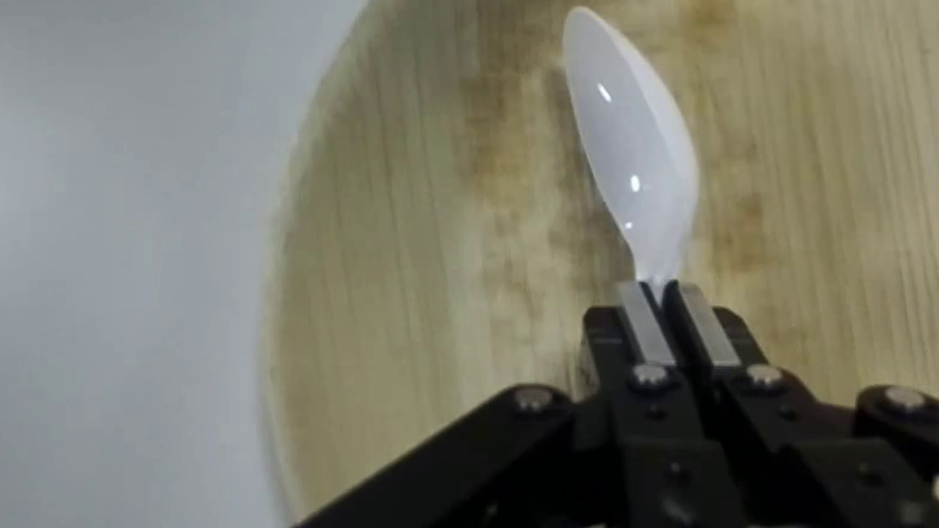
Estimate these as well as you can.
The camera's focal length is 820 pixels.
**Question:** What's the minimum gripper opening that fits around the spoon?
A. 7.1 centimetres B. 4.0 centimetres C. 2.2 centimetres
**Answer:** C. 2.2 centimetres

**Question:** How far from the camera would you say the plate is?
A. 19.2 centimetres B. 12.7 centimetres
**Answer:** A. 19.2 centimetres

**Question:** What's the end-to-end length of the spoon?
A. 10.2 centimetres B. 3.2 centimetres C. 18.3 centimetres D. 5.7 centimetres
**Answer:** D. 5.7 centimetres

**Question:** How far does the spoon lie from the point of view of this shot?
A. 17.2 centimetres B. 8.8 centimetres
**Answer:** A. 17.2 centimetres

**Question:** What is the distance between the spoon at pixel (634, 149) and the plate at pixel (376, 290), measured point to point?
A. 6.7 centimetres B. 12.8 centimetres C. 24.4 centimetres
**Answer:** A. 6.7 centimetres

